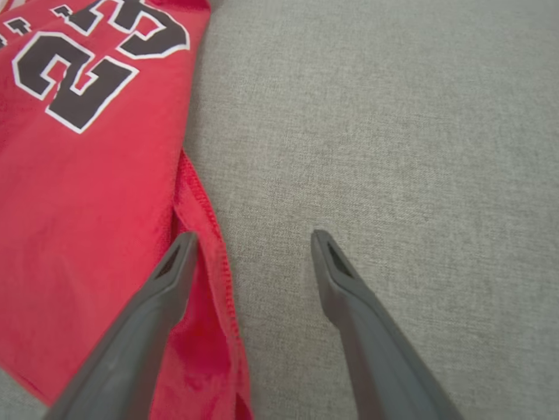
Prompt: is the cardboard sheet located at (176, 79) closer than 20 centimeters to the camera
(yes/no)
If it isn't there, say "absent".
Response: absent

Prompt: Depth to the spot at pixel (383, 324), please. Report lengths in centimeters. Number only.
Response: 7.1

Prompt: What is the depth value of the jersey located at (35, 174) (centimeters)? Number only. If it isn't there, say "absent".
Response: 12.9

Prompt: What depth does the camera see the spot at pixel (460, 383) at (centimeters)? Number only.
Response: 11.4

